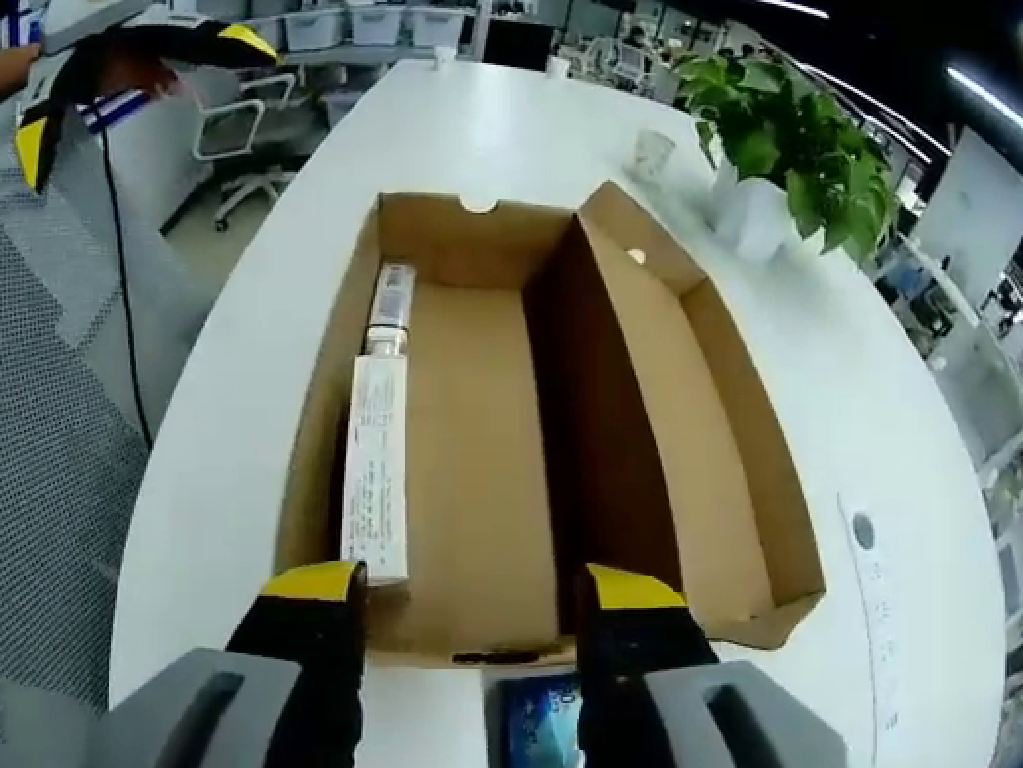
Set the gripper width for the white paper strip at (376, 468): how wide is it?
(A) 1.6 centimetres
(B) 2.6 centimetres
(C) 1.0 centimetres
B
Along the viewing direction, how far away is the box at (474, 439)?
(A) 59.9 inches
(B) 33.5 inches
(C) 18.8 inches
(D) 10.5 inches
D
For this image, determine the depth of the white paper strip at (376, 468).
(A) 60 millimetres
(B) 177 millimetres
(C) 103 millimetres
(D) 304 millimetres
B
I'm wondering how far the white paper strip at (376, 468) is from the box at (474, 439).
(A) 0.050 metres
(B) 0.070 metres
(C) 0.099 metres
C
